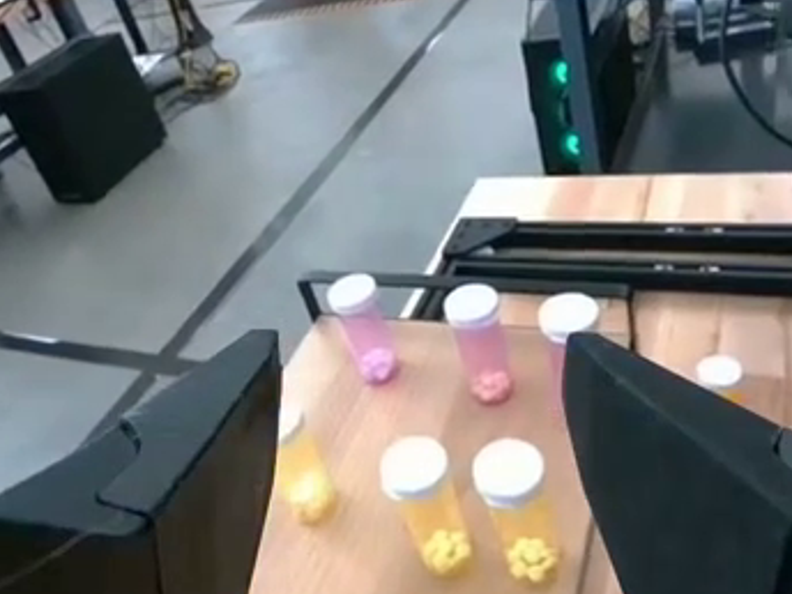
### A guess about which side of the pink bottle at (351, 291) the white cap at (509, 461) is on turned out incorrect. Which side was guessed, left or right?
Left

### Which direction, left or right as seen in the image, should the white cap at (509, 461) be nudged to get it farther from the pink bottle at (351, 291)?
Right

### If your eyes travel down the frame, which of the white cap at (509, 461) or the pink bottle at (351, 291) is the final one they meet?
The white cap

